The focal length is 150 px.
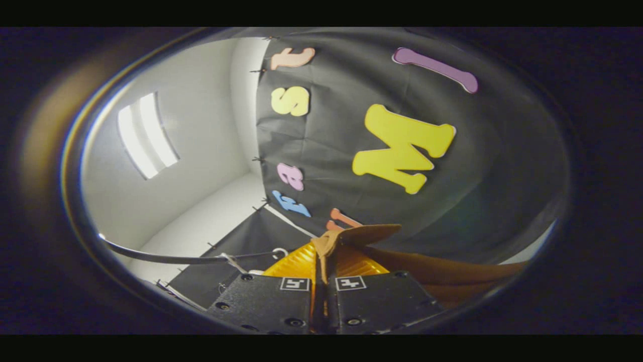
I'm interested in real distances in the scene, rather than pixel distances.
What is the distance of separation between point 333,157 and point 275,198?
2.341ft

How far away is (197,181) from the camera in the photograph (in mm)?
1146

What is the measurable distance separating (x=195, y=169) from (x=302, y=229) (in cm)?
125.6

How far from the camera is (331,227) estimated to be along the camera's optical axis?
1.002 m

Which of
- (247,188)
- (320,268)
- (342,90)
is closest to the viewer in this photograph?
(320,268)

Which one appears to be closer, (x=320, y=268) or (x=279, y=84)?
(x=320, y=268)

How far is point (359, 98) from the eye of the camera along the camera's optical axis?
357 millimetres

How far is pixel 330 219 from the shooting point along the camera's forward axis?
93.9 cm

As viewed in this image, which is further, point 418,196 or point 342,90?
point 418,196

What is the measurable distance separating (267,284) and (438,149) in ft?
1.649

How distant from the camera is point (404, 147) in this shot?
39.6cm

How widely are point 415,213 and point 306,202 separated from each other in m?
0.631

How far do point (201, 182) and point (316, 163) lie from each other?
4.486 ft

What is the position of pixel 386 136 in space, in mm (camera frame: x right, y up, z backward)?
(197, 198, -406)

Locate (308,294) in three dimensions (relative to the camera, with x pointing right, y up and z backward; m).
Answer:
(-0.007, -0.058, -0.059)

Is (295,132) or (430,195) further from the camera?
(295,132)

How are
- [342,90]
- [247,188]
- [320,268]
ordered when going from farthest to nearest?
[247,188]
[342,90]
[320,268]

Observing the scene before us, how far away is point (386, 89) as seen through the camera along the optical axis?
0.287 meters

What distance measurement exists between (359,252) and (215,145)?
61.78 inches

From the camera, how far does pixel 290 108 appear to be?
1.689 feet

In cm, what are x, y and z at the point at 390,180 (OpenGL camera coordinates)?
(25.3, 5.2, -52.3)

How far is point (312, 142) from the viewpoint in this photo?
0.590 meters

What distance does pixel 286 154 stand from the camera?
0.726 metres
